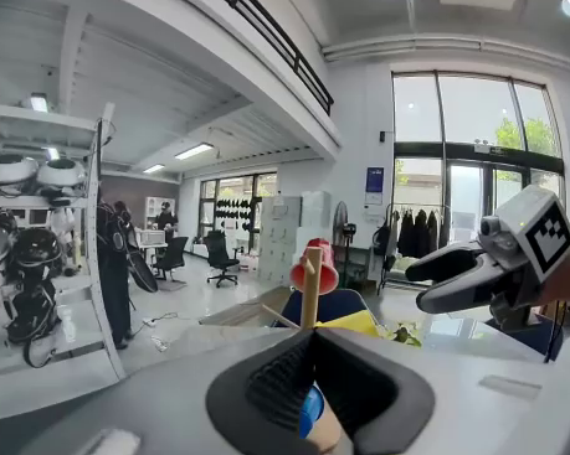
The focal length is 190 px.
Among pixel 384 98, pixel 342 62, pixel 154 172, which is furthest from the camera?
pixel 154 172

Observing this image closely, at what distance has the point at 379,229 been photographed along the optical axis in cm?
289.2

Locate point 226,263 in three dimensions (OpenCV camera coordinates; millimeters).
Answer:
(-1169, 708, 3671)

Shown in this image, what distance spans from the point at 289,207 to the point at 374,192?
5.085 ft

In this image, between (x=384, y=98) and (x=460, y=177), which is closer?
(x=460, y=177)

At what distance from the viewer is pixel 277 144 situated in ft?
11.98

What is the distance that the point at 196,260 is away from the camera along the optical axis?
17.059ft

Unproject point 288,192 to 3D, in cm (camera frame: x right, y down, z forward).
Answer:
(7.2, -74.6, 398.2)

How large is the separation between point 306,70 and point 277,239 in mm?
3106

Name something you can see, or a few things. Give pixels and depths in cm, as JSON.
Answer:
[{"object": "tree", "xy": [311, 293], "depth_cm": 22.8}]

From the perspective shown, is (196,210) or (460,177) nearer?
(460,177)

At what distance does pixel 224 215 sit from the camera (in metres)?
5.22

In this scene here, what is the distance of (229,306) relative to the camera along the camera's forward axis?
2.67 m

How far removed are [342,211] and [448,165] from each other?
223.3cm

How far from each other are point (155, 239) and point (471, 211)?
5.91m

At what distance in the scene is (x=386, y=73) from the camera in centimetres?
283.3

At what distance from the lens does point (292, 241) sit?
11.200 feet

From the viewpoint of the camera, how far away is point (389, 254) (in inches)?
104.73
